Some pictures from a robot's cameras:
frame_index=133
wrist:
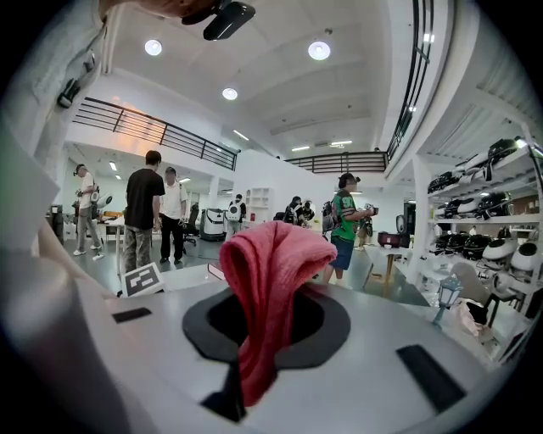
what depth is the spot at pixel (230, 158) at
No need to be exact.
Around 18 feet.
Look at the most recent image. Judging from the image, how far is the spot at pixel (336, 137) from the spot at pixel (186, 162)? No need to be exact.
Around 25 feet.
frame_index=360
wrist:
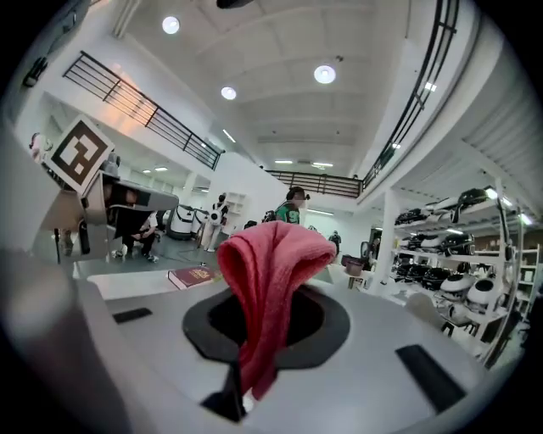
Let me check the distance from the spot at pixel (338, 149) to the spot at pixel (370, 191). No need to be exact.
Around 14 feet.
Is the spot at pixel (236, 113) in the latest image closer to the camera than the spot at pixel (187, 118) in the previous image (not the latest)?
No.
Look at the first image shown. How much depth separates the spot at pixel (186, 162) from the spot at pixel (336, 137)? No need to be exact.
Around 9 feet.
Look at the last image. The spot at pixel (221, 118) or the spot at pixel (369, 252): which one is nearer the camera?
The spot at pixel (369, 252).
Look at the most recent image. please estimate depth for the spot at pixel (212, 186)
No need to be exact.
Around 16 feet.
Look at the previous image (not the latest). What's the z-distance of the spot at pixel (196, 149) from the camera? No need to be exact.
Around 13 feet.
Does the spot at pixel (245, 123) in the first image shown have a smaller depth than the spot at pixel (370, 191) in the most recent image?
No.
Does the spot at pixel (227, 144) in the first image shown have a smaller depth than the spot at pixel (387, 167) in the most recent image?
No.
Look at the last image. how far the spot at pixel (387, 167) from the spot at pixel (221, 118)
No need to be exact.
Around 21 feet.
